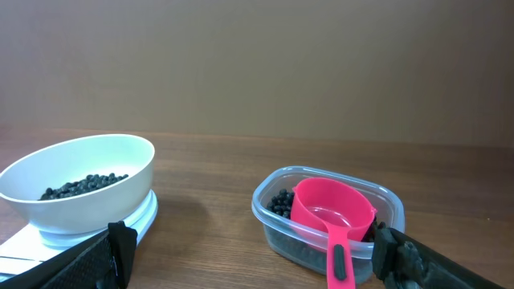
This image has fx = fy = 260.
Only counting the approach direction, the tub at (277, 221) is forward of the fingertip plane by fourteen centimetres.
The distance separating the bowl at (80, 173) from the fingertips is thirty-eight centimetres.
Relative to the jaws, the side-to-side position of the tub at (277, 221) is two centimetres right.
